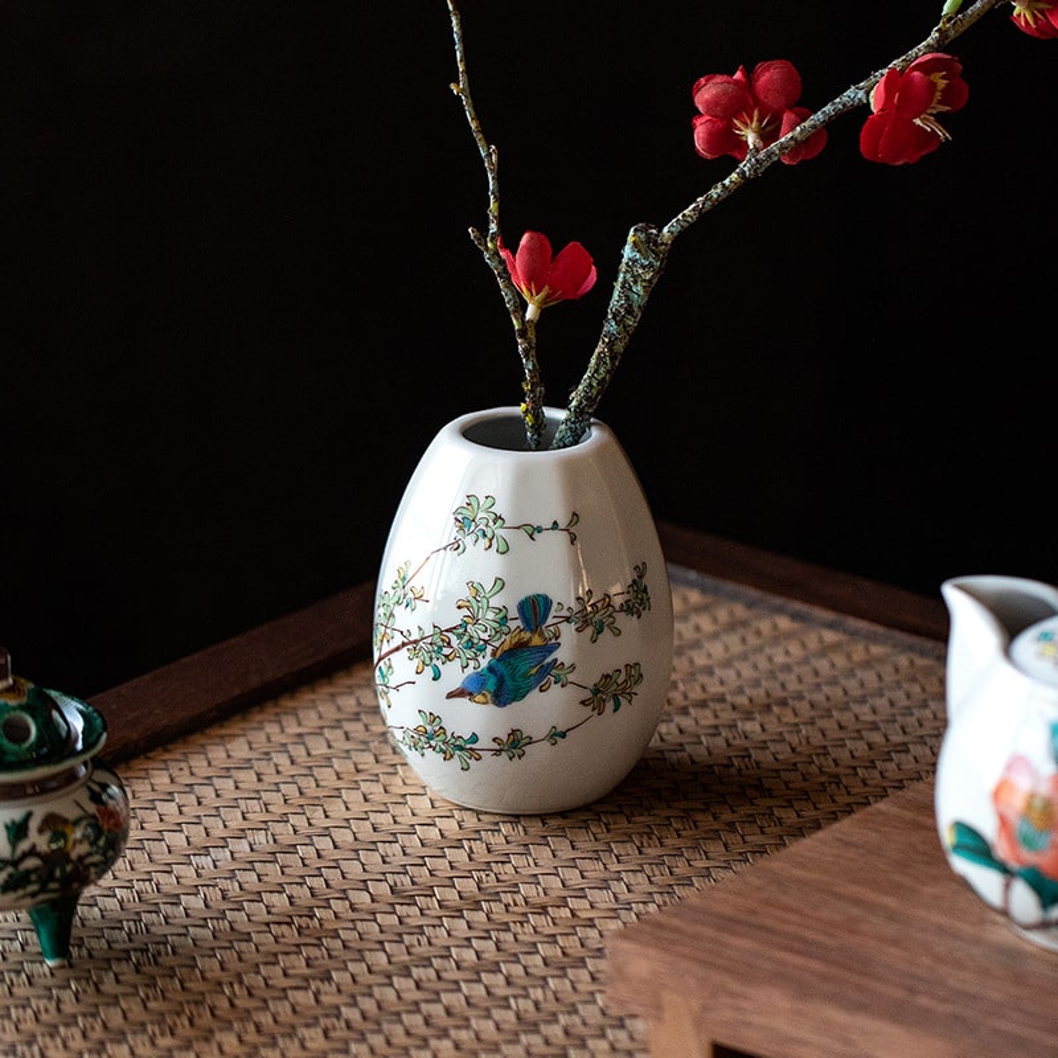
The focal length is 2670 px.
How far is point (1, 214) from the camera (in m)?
0.977
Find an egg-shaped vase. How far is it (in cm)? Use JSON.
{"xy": [524, 618], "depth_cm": 80.3}
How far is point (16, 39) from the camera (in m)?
0.954
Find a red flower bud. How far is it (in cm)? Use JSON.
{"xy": [751, 113], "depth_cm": 79.3}
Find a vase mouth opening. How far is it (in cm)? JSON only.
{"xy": [513, 430], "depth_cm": 85.1}
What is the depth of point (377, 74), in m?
1.106
